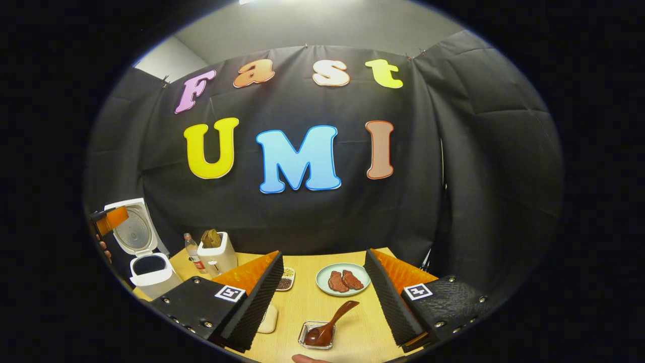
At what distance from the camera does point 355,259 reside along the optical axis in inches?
24.56

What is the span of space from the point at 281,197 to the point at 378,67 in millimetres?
954

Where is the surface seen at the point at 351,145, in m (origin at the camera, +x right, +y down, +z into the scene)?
(0.120, -0.192, 0.676)

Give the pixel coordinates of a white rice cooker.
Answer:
(146, 262)

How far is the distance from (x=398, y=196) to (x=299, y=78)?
82.3 centimetres

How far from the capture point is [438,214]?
698 millimetres

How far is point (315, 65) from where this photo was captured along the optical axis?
24.82 inches

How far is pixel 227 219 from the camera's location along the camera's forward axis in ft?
2.177

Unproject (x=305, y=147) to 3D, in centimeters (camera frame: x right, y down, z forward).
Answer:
(-7.8, -17.7, 66.1)

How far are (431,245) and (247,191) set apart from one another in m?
1.019

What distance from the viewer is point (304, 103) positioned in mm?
646

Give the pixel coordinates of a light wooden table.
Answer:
[352,322]

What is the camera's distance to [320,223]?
27.65 inches

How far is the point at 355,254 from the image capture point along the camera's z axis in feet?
2.197

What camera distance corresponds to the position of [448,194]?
63.5cm

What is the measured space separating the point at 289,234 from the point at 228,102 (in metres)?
0.794
